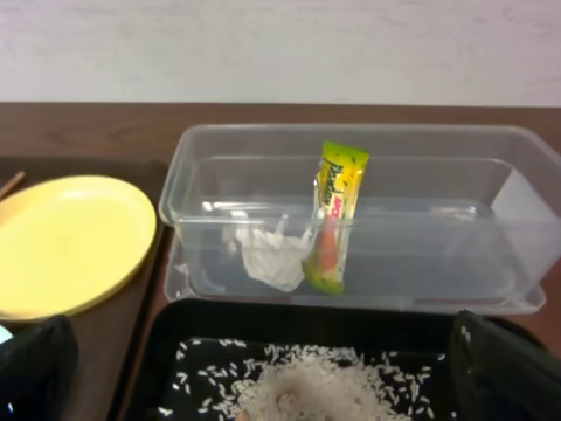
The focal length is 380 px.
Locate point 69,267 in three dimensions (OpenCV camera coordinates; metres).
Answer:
(-0.197, 0.053, 0.340)

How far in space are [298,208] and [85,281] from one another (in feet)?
0.719

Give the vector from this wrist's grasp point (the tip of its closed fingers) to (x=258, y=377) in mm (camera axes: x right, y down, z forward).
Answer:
(-9, 87, 181)

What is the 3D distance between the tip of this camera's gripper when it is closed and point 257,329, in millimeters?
204

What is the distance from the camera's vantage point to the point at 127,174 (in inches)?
17.80

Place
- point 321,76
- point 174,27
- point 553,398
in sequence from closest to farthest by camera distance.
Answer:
point 553,398
point 174,27
point 321,76

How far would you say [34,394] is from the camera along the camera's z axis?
0.081 meters

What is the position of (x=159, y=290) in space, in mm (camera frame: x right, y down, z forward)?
(-107, 71, 329)

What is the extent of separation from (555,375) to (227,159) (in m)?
0.326

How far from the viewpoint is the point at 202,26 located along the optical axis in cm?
53.2

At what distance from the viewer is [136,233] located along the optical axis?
1.215 feet

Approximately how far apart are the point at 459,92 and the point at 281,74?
28.0 cm

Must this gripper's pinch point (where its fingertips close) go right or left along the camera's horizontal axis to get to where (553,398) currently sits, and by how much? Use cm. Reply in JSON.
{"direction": "right", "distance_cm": 5.0}

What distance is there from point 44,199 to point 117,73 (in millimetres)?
268

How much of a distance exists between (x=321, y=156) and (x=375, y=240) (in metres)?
0.110

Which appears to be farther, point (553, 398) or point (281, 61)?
point (281, 61)

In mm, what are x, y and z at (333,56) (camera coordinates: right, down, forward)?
(78, -227, 564)

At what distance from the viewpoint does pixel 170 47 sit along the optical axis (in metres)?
0.551

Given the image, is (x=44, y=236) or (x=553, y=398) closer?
(x=553, y=398)

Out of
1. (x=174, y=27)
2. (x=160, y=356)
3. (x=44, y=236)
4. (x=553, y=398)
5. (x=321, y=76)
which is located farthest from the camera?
(x=321, y=76)

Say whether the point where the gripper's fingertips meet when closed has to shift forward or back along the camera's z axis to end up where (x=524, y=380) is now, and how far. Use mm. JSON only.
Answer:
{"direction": "back", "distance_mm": 25}

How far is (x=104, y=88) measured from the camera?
589 mm

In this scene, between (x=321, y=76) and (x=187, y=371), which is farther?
(x=321, y=76)

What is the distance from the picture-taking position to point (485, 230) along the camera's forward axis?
0.264 meters

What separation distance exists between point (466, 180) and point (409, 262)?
0.495 ft

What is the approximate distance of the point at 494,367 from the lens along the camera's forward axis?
0.256 ft

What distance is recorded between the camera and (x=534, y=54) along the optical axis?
0.566 m
